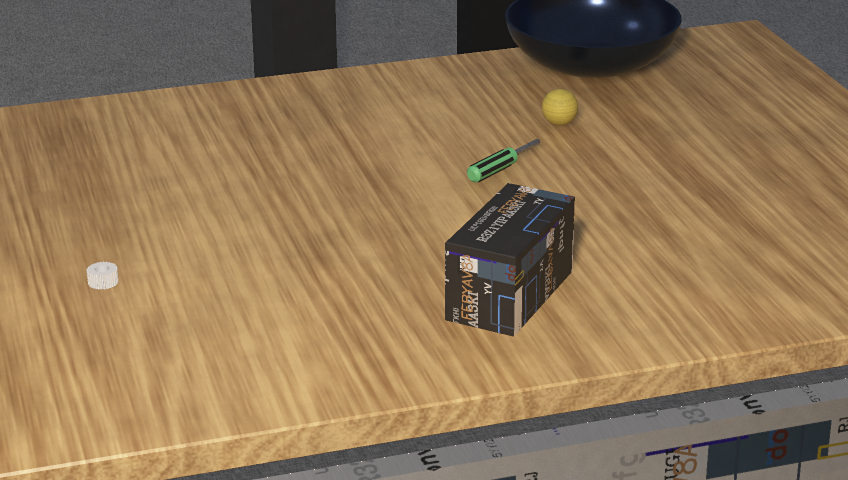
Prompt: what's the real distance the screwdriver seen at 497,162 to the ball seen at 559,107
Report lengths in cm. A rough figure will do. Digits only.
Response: 13

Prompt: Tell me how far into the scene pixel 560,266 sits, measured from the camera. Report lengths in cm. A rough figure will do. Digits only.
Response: 164

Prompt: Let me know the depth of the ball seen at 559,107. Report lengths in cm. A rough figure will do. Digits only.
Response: 194

